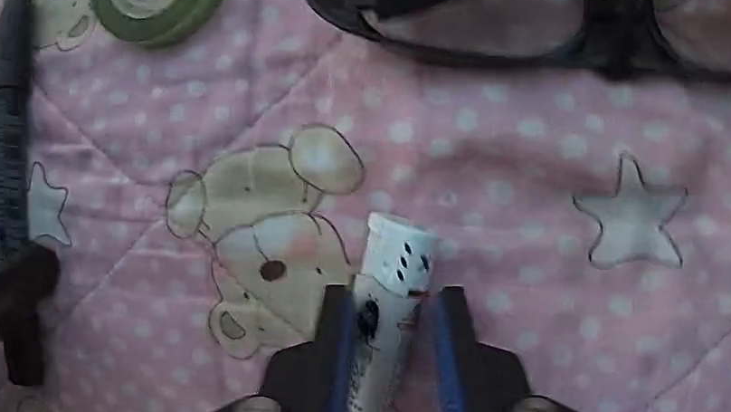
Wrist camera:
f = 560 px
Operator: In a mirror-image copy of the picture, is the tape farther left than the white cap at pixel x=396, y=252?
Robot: no
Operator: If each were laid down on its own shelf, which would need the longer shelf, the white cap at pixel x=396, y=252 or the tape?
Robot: the tape
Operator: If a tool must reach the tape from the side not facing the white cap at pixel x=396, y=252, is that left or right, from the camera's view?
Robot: left
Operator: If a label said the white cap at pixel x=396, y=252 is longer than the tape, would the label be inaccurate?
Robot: yes
